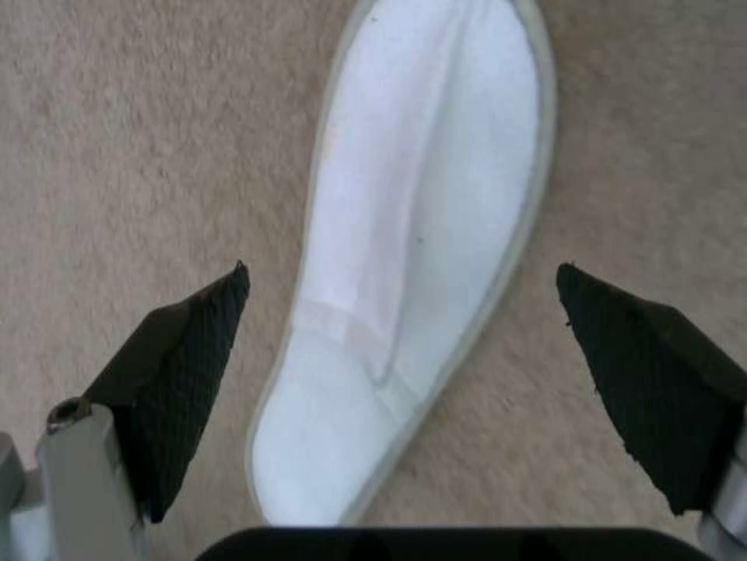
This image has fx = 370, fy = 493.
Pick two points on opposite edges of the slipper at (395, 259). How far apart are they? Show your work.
True size ≈ 10.4 cm
Edge pixels: (304, 239), (506, 285)
Size in pixels = √((506 − 304)² + (285 − 239)²) = 207 px
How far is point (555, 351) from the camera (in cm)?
16.5
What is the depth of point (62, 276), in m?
0.299
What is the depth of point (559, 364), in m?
0.165
